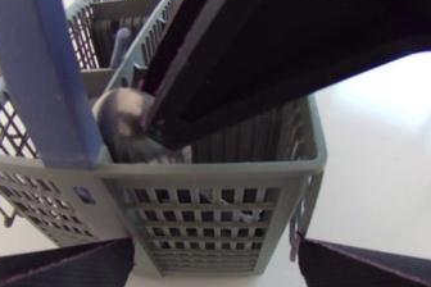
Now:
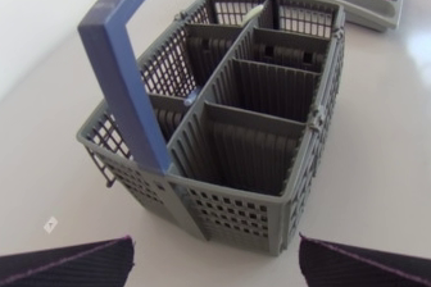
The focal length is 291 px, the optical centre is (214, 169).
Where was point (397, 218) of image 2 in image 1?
[377, 225]
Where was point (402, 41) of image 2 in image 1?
hidden
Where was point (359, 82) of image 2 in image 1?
hidden
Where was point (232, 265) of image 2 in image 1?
out of view
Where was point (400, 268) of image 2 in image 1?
on the gripper
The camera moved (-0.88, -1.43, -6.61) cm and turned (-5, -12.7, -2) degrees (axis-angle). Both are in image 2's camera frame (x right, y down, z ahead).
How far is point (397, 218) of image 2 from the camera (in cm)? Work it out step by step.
In image 1: (377, 225)
Lens distortion: too large to triangulate
Depth ≈ 23.0 cm
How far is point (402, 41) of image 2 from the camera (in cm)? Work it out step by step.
In image 1: hidden, so can't triangulate
Depth ≈ 36.1 cm
